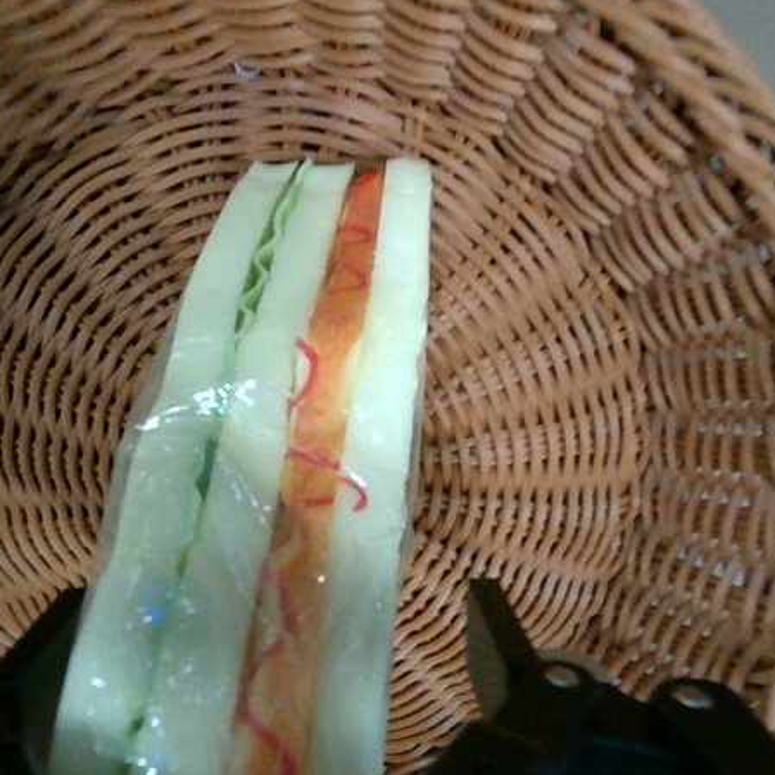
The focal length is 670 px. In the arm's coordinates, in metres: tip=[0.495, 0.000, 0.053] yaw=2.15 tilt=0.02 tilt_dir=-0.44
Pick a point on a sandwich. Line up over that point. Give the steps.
Sandwich: pixel (287, 472)
Where the gripper would land: (338, 531)
Error right in the image: about -0.003 m
Error up in the image: about 0.044 m
Image right, in the arm's axes = (cos(yaw), sin(yaw)) = (cos(2.15), sin(2.15)) = (-0.547, 0.837)
Image up, in the arm's axes = (-sin(yaw), cos(yaw)) = (-0.837, -0.547)
Move = error right * image right + error up * image up = -0.003 * (-0.547, 0.837) + 0.044 * (-0.837, -0.547) = (-0.035, -0.027) m
Goal = tip + move = (0.495, 0.000) + (-0.035, -0.027) = (0.460, -0.027) m
Length of the move = sqrt((-0.035)^2 + (-0.027)^2) = 0.044 m
Lined up to begin with (within 0.02 m)? 0.044 >= 0.02, so no
